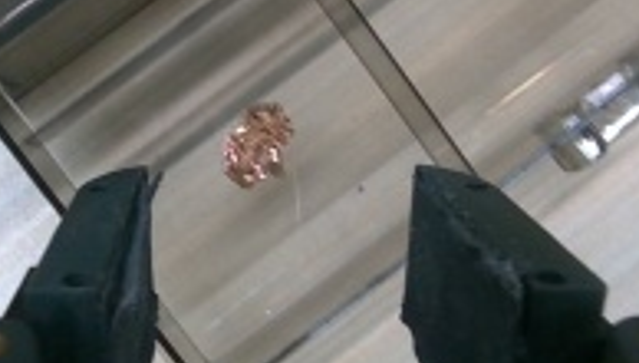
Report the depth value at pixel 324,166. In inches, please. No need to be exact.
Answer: 8 inches
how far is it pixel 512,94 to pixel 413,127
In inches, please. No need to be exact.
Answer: 1 inch
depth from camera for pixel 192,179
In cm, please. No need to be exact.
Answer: 19 centimetres
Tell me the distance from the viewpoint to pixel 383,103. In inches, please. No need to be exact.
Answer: 8 inches
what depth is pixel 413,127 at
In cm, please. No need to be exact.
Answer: 20 centimetres
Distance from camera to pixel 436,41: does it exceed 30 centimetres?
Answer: No
